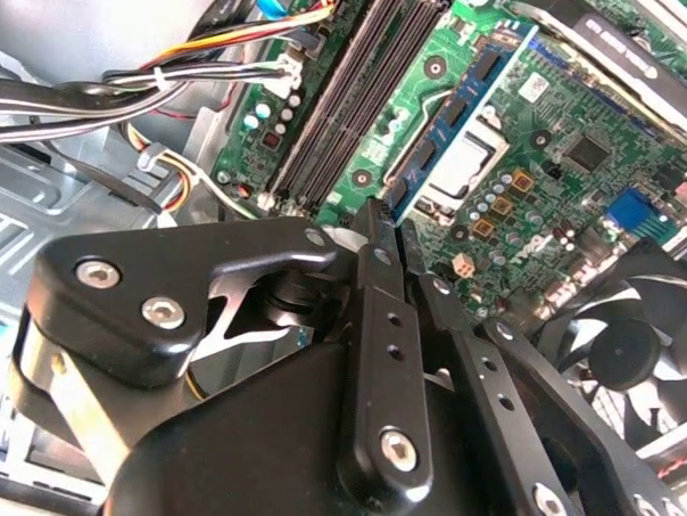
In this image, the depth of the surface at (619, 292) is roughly 0.239 m.
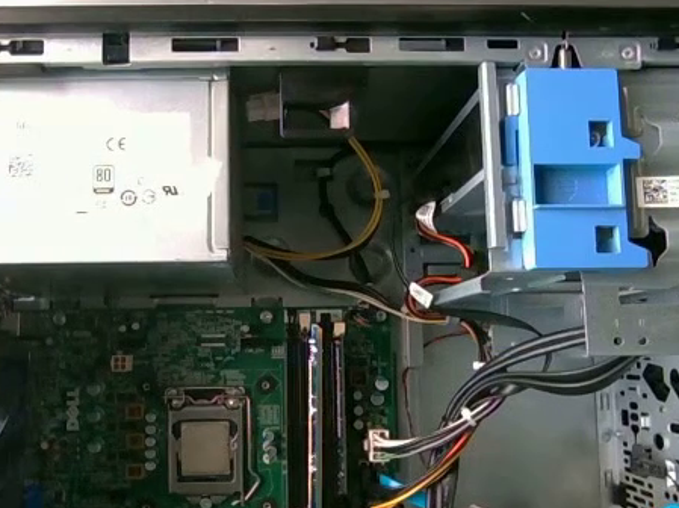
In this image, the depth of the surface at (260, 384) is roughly 0.370 m.
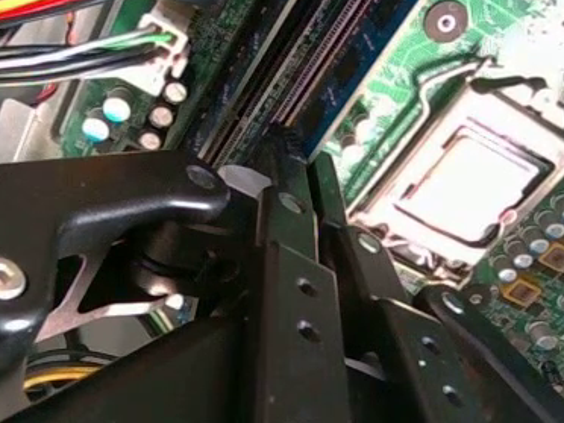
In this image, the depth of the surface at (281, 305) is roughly 0.090 m.
